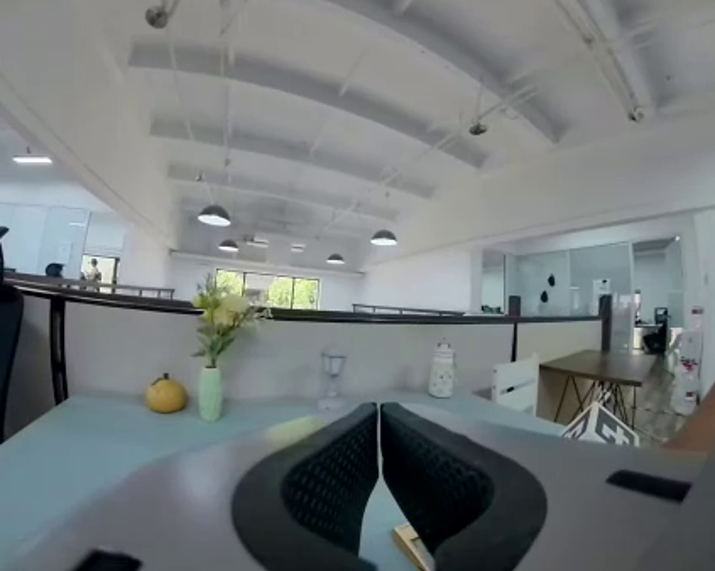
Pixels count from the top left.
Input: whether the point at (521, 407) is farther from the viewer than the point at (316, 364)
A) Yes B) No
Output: A
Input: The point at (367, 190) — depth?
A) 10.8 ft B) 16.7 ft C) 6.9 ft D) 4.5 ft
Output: B
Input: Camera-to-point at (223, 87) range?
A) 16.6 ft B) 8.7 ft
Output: B
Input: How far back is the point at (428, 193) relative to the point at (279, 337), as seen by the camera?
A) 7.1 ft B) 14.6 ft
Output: B
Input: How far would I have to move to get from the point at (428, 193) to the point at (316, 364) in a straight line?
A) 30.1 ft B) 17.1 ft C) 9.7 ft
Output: B
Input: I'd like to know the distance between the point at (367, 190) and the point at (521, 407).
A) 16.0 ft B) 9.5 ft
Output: A
